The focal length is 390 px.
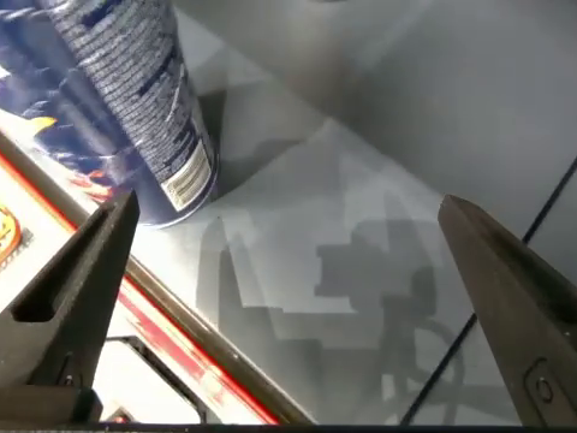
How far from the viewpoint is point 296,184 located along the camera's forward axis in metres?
0.21

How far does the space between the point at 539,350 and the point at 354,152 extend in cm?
15.4

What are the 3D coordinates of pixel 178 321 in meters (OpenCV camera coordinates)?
(-0.052, 0.049, 0.182)

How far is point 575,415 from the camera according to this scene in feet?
0.24

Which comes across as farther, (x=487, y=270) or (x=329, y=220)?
(x=329, y=220)

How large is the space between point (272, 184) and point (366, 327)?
0.281 ft

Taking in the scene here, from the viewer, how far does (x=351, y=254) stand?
20.0cm

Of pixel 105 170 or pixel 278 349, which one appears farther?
pixel 278 349

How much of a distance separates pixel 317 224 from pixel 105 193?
0.10 m

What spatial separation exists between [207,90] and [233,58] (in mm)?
29

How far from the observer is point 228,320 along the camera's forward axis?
0.18 meters

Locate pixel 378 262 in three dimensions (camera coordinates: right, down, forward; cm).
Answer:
(4.4, 2.3, 19.9)

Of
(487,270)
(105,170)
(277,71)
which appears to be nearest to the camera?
(487,270)

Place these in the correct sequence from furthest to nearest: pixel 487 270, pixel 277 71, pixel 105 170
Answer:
pixel 277 71
pixel 105 170
pixel 487 270

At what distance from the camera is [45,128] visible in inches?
4.31

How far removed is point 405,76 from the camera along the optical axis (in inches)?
9.56

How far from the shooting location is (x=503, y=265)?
0.304ft

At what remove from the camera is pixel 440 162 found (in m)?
0.22

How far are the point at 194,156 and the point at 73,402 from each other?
116mm

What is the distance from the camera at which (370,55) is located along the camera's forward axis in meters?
0.25

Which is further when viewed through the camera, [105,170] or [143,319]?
[143,319]

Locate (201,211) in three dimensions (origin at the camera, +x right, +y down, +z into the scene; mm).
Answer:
(-45, -3, 202)

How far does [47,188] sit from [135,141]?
0.367 ft
